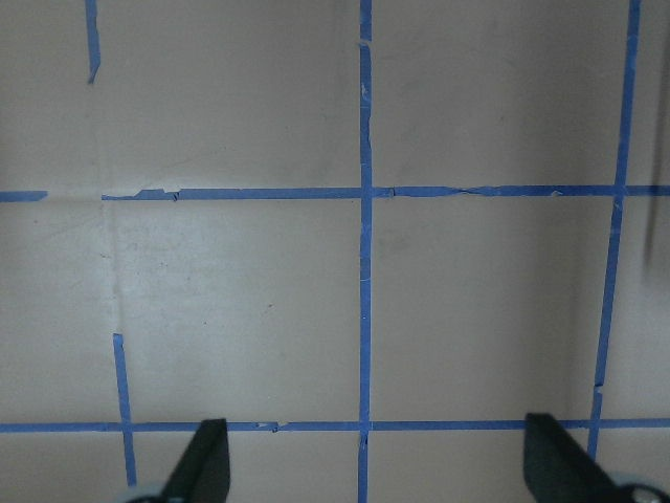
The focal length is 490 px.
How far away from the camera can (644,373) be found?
0.496m

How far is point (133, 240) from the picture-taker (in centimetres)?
46.9

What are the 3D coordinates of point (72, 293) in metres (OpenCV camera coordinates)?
(-0.260, 0.042, 0.479)

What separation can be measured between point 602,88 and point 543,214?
12.4cm

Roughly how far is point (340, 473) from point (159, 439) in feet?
0.635

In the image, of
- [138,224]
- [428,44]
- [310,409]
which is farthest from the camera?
[310,409]

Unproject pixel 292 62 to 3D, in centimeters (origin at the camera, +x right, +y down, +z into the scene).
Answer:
(-4.0, -17.0, 43.8)

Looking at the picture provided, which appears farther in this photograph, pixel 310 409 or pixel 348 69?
pixel 310 409

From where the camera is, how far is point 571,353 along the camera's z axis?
0.492m

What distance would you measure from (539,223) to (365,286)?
0.177m

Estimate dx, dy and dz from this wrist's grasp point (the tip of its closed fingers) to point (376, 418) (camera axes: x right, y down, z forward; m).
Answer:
(0.029, 0.115, 0.345)

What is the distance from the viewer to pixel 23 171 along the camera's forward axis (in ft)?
1.496

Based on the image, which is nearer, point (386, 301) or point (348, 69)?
point (348, 69)

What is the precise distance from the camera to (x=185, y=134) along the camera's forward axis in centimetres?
45.0

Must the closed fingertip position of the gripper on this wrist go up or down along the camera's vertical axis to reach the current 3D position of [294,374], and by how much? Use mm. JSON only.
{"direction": "down", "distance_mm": 67}

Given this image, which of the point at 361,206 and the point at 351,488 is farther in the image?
the point at 351,488

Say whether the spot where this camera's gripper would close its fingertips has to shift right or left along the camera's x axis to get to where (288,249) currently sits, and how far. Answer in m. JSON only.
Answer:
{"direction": "left", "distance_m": 0.059}

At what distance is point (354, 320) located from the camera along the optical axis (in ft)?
1.589

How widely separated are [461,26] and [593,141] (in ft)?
0.531

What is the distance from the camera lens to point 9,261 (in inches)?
18.61

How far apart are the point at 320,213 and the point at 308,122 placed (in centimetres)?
8.5

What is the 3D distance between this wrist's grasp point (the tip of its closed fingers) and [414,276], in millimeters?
324

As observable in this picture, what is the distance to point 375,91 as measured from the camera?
44.3cm

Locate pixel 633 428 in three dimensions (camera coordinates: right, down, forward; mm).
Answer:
(311, 185, 507)

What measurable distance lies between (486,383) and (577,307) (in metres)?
0.117

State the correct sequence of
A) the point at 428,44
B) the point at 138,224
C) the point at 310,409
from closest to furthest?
1. the point at 428,44
2. the point at 138,224
3. the point at 310,409

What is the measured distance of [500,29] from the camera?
1.421ft
